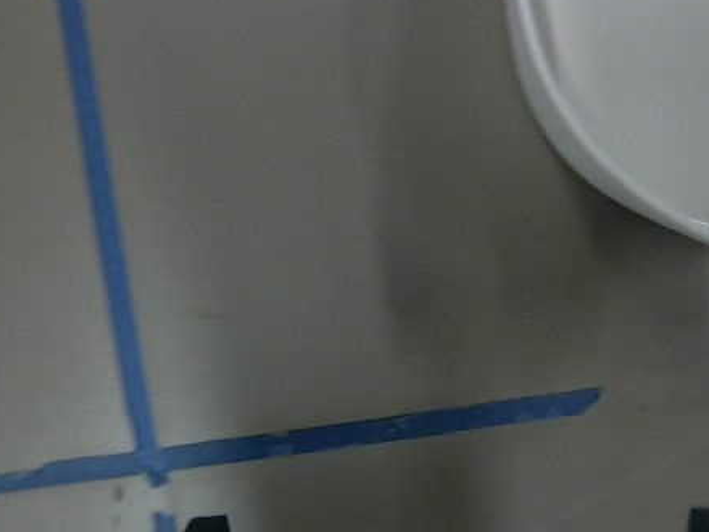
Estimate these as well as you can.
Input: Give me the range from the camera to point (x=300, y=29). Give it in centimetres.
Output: approximately 31.6 centimetres
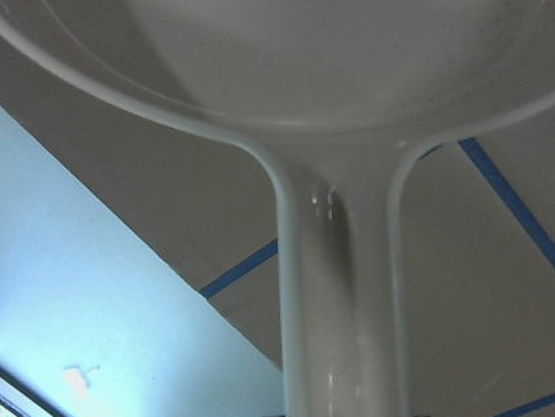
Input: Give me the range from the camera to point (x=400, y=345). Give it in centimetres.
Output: approximately 14.1 centimetres
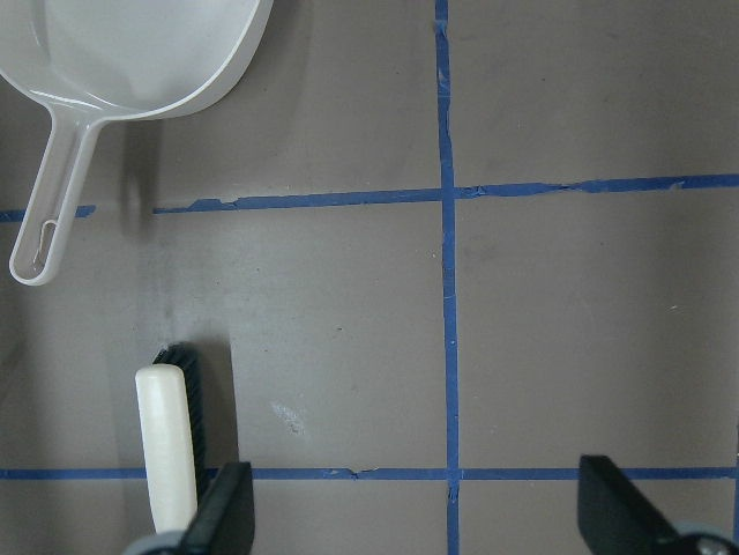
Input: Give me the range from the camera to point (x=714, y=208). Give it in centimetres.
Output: approximately 42.1 centimetres
